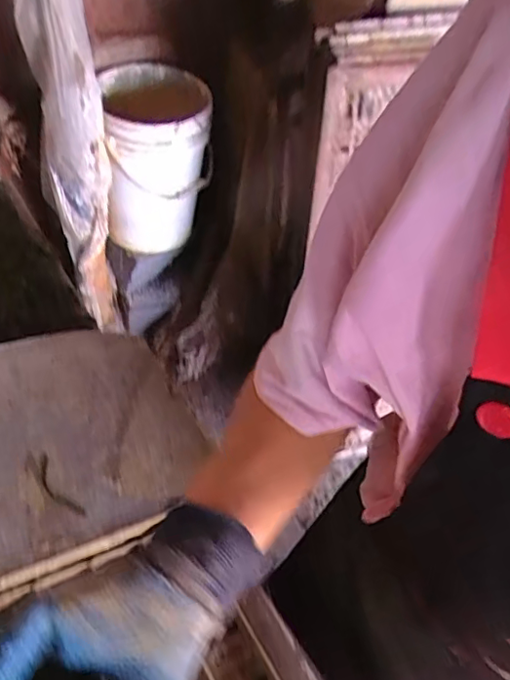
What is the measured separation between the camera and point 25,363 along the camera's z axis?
2.182 ft

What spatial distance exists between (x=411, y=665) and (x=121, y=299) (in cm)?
129.1

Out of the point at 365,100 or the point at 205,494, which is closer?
the point at 205,494

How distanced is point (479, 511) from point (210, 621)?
149mm

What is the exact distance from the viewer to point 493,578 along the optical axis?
280 mm

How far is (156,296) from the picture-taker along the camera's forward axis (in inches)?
63.33

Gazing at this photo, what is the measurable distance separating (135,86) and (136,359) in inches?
29.98

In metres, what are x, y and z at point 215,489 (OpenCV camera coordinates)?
(-0.026, 0.095, 0.343)

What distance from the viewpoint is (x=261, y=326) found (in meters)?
1.678

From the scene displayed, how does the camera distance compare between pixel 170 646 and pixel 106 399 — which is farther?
pixel 106 399

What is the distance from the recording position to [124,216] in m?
1.388

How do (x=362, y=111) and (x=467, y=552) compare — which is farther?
(x=362, y=111)

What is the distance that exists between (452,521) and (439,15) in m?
1.099

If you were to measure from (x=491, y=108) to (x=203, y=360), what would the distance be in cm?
139.8

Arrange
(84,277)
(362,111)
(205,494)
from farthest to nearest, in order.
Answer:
(84,277), (362,111), (205,494)

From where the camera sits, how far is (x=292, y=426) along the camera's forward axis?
1.233 ft

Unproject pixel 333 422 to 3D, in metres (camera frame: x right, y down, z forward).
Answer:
(0.049, 0.057, 0.375)

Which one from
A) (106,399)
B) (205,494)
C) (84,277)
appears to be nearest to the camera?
(205,494)

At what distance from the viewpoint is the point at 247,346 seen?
1664 millimetres

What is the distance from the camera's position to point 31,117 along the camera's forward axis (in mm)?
1253

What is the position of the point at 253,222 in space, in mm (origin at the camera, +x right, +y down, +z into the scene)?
(-17, -281, 1480)

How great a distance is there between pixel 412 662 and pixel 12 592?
1.193 feet

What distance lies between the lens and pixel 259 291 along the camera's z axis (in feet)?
5.348
